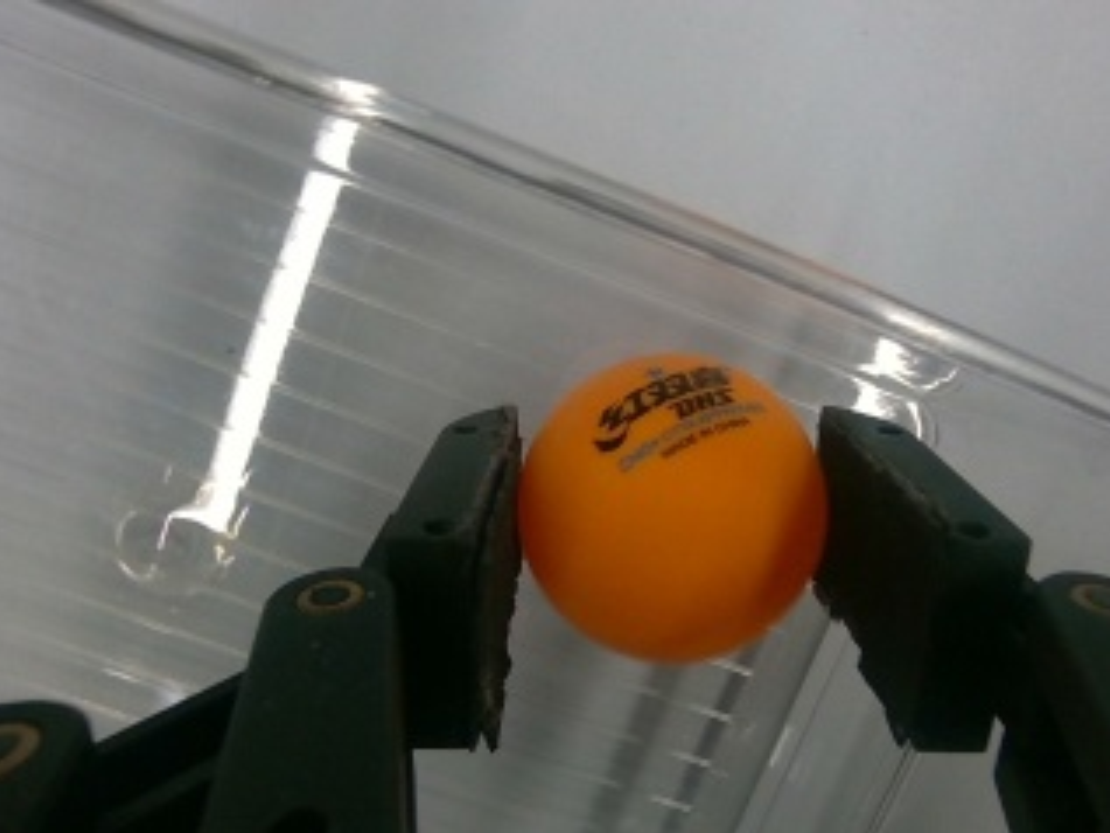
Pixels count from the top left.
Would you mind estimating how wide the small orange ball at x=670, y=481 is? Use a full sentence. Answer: For the small orange ball at x=670, y=481, the width is 3.3 centimeters.
